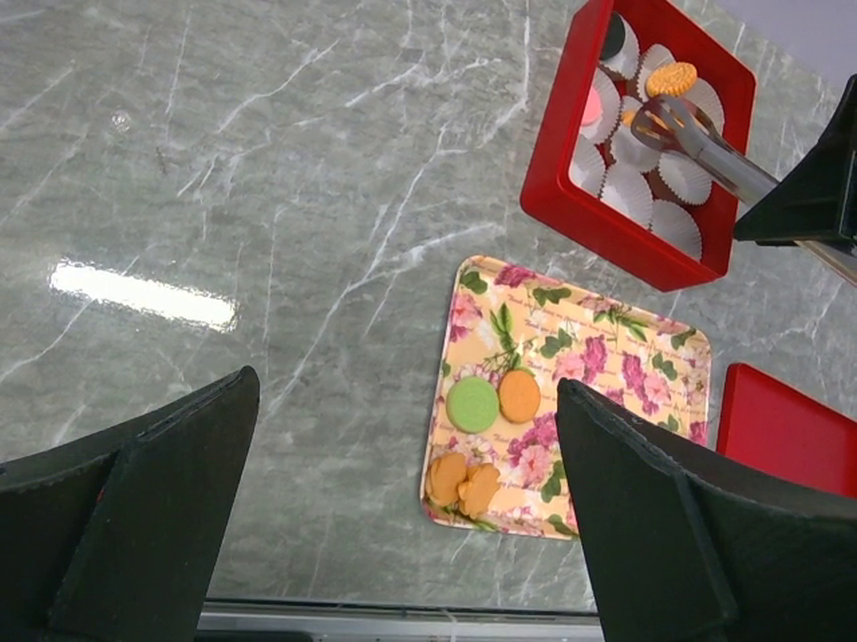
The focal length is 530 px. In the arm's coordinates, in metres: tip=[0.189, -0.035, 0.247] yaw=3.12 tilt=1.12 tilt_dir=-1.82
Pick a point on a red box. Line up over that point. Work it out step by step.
Red box: at (555, 201)
Where the gripper would land: (270, 405)
Error right in the image: about 0.212 m
Error up in the image: about 0.176 m
Image right, in the arm's axes = (cos(yaw), sin(yaw)) = (cos(3.12), sin(3.12)) = (-1.000, 0.022)
Image up, in the arm's axes = (-sin(yaw), cos(yaw)) = (-0.022, -1.000)
Move = error right * image right + error up * image up = 0.212 * (-1.000, 0.022) + 0.176 * (-0.022, -1.000) = (-0.216, -0.171) m
Goal = tip + move = (0.189, -0.035) + (-0.216, -0.171) = (-0.027, -0.206) m
Distance to move = sqrt((-0.216)^2 + (-0.171)^2) = 0.275 m
Already lined up (within 0.02 m)? 0.275 >= 0.02, so no
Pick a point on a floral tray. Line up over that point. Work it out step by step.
Floral tray: at (516, 317)
Where the gripper would land: (270, 405)
Error right in the image: about 0.197 m
Error up in the image: about 0.080 m
Image right, in the arm's axes = (cos(yaw), sin(yaw)) = (cos(3.12), sin(3.12)) = (-1.000, 0.022)
Image up, in the arm's axes = (-sin(yaw), cos(yaw)) = (-0.022, -1.000)
Move = error right * image right + error up * image up = 0.197 * (-1.000, 0.022) + 0.080 * (-0.022, -1.000) = (-0.199, -0.076) m
Goal = tip + move = (0.189, -0.035) + (-0.199, -0.076) = (-0.010, -0.111) m
Distance to move = sqrt((-0.199)^2 + (-0.076)^2) = 0.213 m
Already lined up (within 0.02 m)? 0.213 >= 0.02, so no
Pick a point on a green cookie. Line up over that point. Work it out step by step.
Green cookie: at (472, 400)
Where the gripper would land: (270, 405)
Error right in the image: about 0.152 m
Error up in the image: about 0.008 m
Image right, in the arm's axes = (cos(yaw), sin(yaw)) = (cos(3.12), sin(3.12)) = (-1.000, 0.022)
Image up, in the arm's axes = (-sin(yaw), cos(yaw)) = (-0.022, -1.000)
Move = error right * image right + error up * image up = 0.152 * (-1.000, 0.022) + 0.008 * (-0.022, -1.000) = (-0.152, -0.005) m
Goal = tip + move = (0.189, -0.035) + (-0.152, -0.005) = (0.037, -0.040) m
Distance to move = sqrt((-0.152)^2 + (-0.005)^2) = 0.152 m
Already lined up (within 0.02 m)? 0.152 >= 0.02, so no
